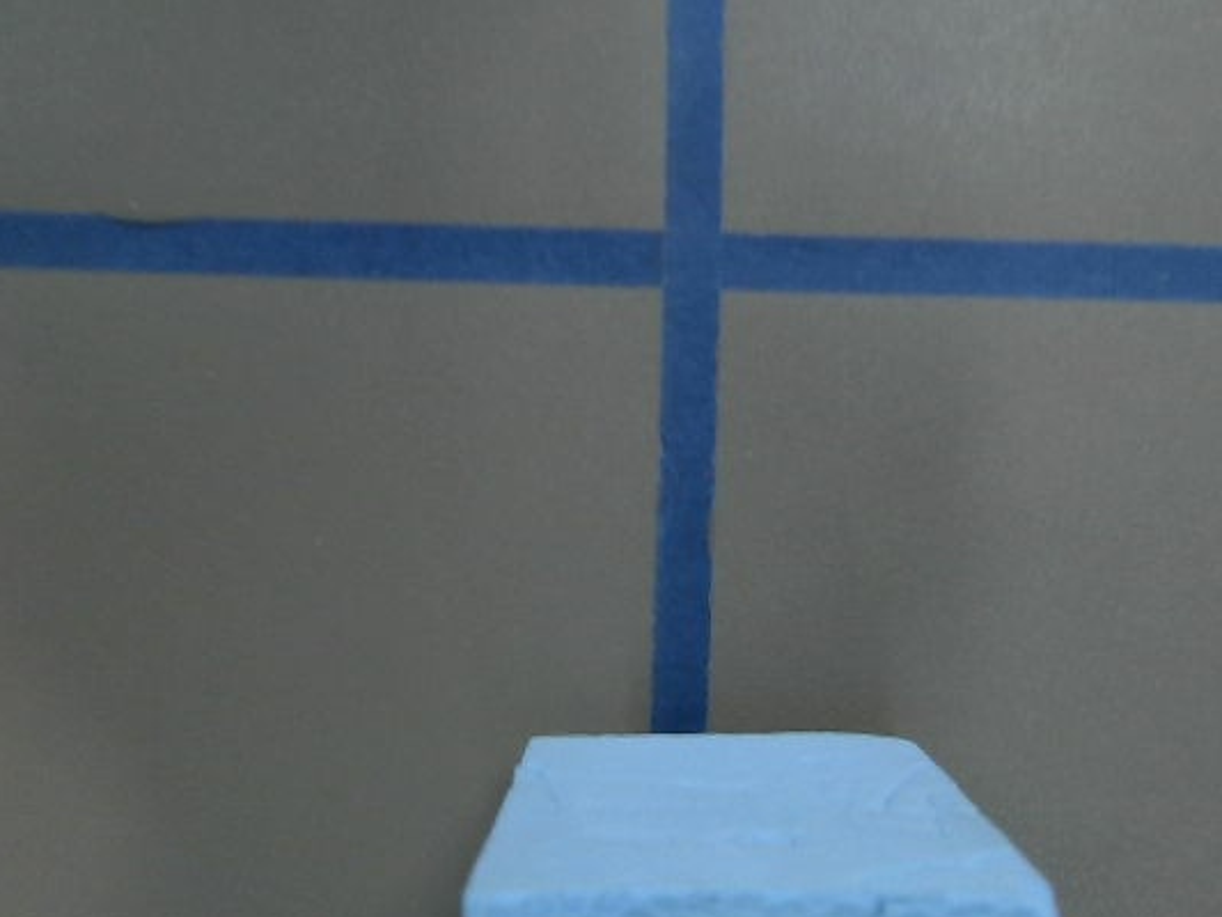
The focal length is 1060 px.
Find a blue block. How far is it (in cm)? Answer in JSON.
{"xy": [654, 858], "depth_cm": 12.0}
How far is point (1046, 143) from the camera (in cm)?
18.5
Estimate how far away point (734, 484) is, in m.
0.183
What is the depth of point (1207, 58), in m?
0.185
